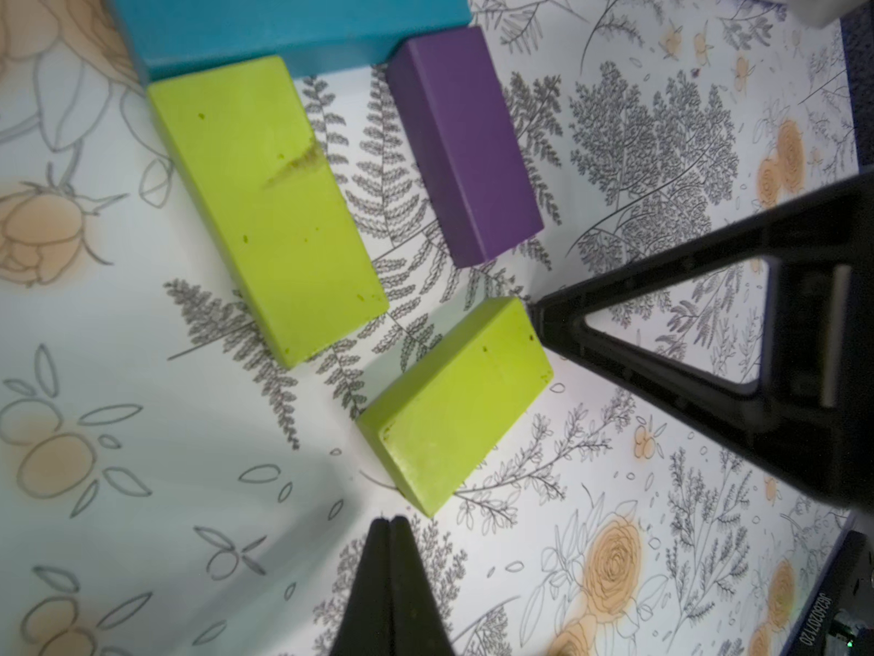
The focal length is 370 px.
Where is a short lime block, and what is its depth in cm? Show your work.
Location: (446, 411)
Endpoints: (422, 358), (501, 437)
Size in pixels = sqrt((501 - 422)^2 + (437 - 358)^2) = 112 px
True size: about 3.2 cm
Distance from the camera = focal length * true size / size in pixels = 370 * 3.2 / 112 = 10.6 cm
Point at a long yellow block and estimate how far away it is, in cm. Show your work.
Location: (234, 124)
Endpoints: (211, 230), (331, 173)
Size in pixels = sqrt((331 - 211)^2 + (230 - 173)^2) = 133 px
True size: about 3.0 cm
Distance from the camera = focal length * true size / size in pixels = 370 * 3.0 / 133 = 8.3 cm
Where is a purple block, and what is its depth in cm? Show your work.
Location: (446, 87)
Endpoints: (417, 160), (513, 126)
Size in pixels = sqrt((513 - 417)^2 + (160 - 126)^2) = 102 px
True size: about 3.0 cm
Distance from the camera = focal length * true size / size in pixels = 370 * 3.0 / 102 = 10.9 cm
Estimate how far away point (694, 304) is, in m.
0.188
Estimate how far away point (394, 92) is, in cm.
11.0
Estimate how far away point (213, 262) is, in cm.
8.9
